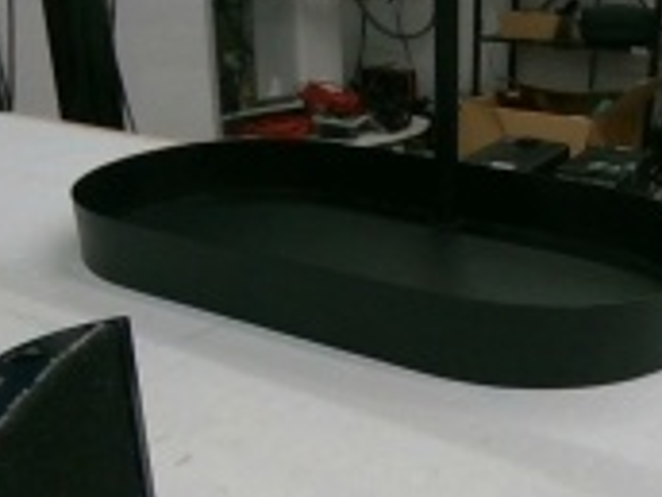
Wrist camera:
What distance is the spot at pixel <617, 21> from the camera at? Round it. 2.85 meters
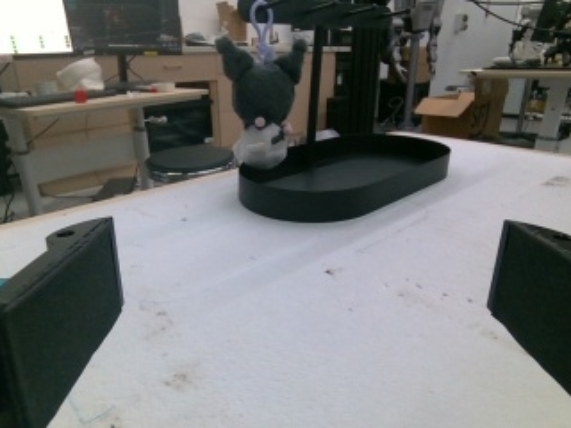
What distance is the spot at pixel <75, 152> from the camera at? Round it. 1.68 meters
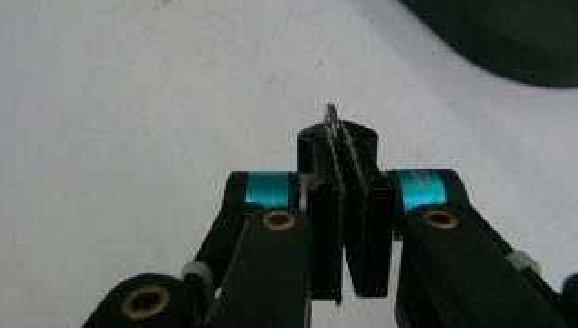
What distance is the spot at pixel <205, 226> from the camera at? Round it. 0.21 meters
